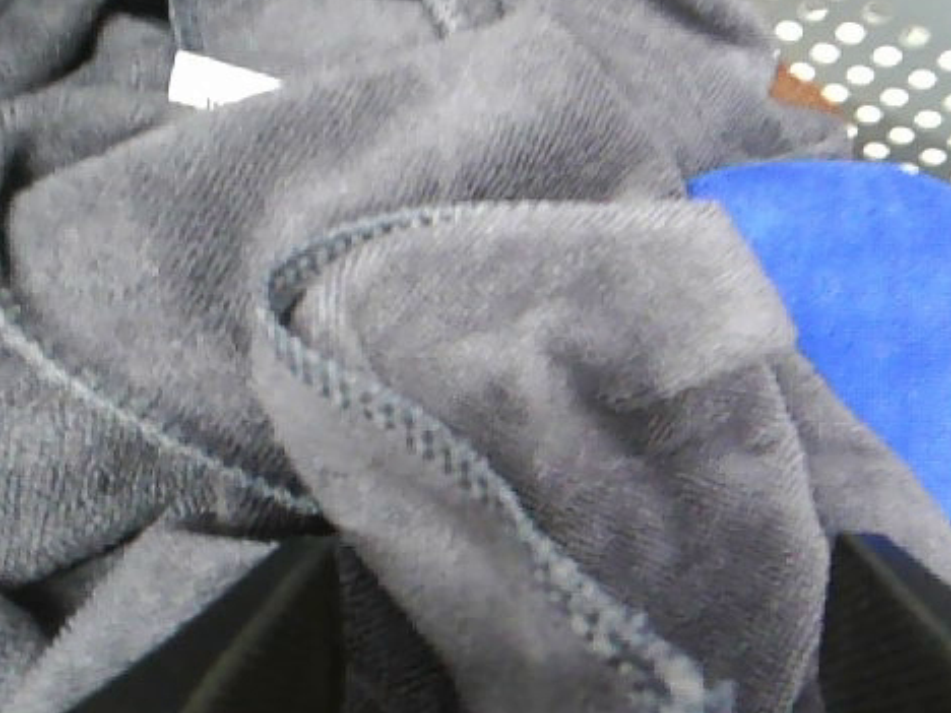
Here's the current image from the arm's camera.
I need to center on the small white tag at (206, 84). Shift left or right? left
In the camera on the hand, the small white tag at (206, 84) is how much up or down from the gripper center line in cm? up 5.3 centimeters
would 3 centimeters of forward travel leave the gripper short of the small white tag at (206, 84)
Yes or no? yes
